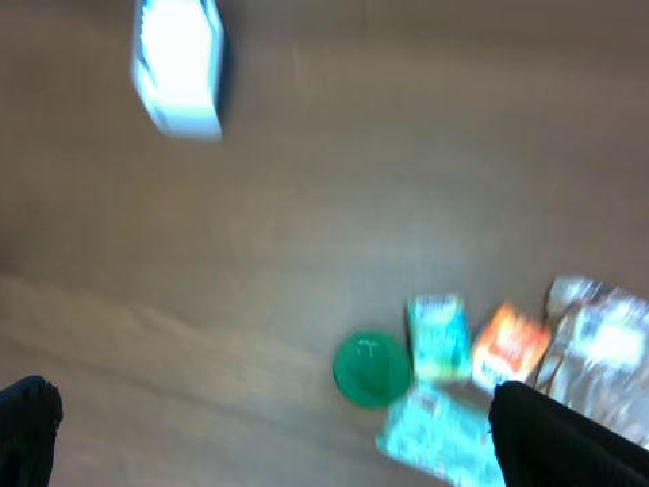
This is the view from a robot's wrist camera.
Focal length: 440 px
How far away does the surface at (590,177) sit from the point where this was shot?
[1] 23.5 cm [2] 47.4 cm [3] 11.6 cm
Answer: [2]
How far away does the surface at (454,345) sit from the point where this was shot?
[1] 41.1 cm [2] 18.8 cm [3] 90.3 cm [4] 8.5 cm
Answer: [1]
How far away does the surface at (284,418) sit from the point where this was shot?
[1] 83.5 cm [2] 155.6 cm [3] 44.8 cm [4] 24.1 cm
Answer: [3]
